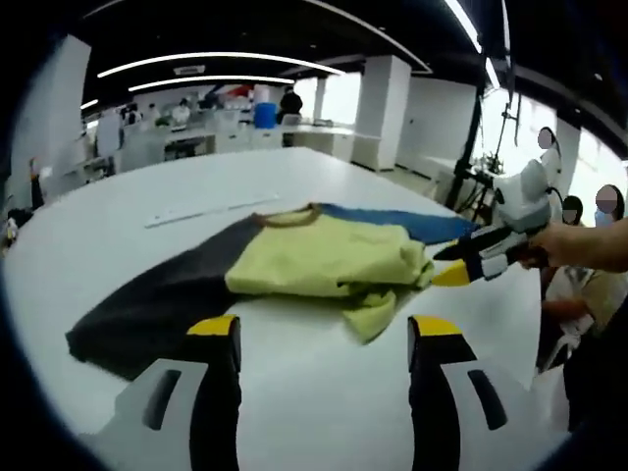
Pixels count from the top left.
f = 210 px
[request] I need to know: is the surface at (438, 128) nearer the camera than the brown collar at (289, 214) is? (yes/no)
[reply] no
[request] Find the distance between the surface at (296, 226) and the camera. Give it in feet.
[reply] 1.1 feet.
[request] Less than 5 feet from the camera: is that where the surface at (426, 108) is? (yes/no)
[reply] no
